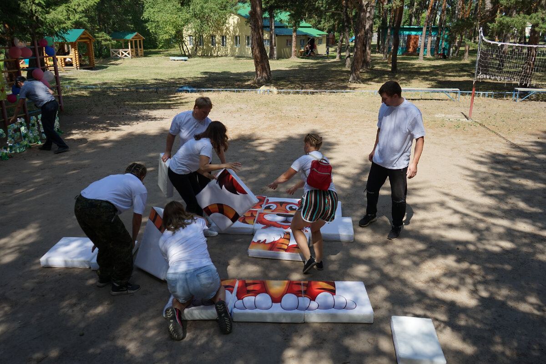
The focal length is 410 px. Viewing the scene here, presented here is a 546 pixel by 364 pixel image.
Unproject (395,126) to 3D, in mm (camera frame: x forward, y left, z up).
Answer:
(5164, -1538, 693)

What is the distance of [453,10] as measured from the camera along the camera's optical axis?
53000 mm

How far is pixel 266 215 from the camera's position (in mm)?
6074

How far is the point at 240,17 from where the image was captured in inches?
1859

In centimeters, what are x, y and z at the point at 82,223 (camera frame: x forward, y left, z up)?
(401, 185, -41)

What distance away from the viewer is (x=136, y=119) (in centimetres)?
1315

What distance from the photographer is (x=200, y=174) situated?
5.22 meters

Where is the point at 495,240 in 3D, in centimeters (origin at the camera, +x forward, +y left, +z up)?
(553, -299, -79)

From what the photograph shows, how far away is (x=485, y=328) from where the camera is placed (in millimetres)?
3854

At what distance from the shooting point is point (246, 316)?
13.0 feet

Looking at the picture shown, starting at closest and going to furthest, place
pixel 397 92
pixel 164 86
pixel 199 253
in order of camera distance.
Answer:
pixel 199 253
pixel 397 92
pixel 164 86

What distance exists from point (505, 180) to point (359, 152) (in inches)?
122

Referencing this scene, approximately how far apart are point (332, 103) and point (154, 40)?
1969 inches

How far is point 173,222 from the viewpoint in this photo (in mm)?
3803

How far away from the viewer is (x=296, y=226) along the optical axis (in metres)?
4.59

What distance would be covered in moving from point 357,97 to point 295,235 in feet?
48.0

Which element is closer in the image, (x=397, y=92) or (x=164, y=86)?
(x=397, y=92)

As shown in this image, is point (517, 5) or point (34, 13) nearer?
point (34, 13)

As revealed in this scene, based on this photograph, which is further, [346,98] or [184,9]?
[184,9]

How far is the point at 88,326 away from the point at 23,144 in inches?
289

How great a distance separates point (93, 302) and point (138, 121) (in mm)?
9443

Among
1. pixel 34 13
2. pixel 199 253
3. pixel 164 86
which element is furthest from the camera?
pixel 164 86

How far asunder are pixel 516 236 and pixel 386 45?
133ft
